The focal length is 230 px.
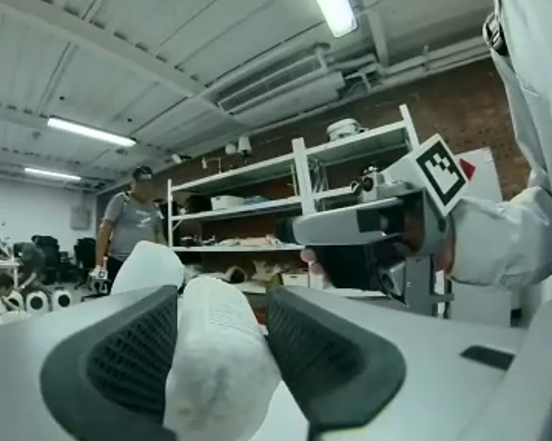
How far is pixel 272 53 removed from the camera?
214.3 cm

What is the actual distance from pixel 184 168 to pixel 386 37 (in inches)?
164.30

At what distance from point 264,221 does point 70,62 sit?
10.824 ft

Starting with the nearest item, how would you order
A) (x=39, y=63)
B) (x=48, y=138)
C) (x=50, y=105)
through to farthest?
(x=39, y=63), (x=50, y=105), (x=48, y=138)

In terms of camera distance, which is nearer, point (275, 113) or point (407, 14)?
point (407, 14)

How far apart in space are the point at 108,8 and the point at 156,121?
7.032 ft

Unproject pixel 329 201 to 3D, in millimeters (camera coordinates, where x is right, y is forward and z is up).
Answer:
(638, 2865, 220)

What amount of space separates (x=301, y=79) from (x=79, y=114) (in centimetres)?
340.2

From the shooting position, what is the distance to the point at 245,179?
10.582 feet

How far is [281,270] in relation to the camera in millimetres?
2652

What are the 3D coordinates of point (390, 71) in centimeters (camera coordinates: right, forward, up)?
(145.6, 241.3, 167.1)

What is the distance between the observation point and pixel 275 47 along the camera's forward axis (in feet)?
7.275

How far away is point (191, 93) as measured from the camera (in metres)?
2.491

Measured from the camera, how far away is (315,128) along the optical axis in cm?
320.9

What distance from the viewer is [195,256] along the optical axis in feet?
12.920

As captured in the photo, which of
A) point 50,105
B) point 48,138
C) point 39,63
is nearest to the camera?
point 39,63

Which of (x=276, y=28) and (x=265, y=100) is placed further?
(x=265, y=100)

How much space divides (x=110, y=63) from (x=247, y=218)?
2.839 meters

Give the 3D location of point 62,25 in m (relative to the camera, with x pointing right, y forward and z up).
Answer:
(-1.719, 0.992, 1.586)

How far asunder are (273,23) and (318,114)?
150.4 cm

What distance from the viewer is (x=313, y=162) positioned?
280.8cm

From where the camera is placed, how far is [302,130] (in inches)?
129.64

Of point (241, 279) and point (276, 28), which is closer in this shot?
point (276, 28)
